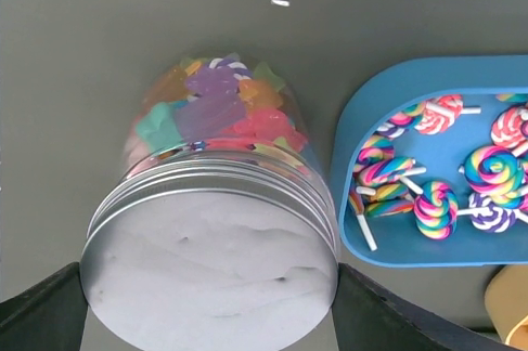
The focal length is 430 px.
Between the blue tray at [407, 83] and the tan tray at [527, 297], my fingertips are closest to the blue tray.
